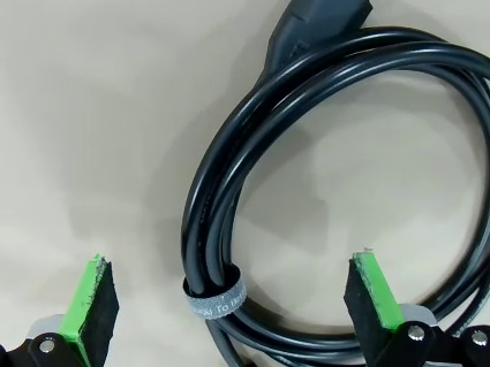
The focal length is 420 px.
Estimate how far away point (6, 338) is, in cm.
17.5
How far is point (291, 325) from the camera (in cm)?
17.3
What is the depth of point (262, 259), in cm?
16.2
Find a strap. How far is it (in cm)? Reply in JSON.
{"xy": [215, 301], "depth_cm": 14.3}
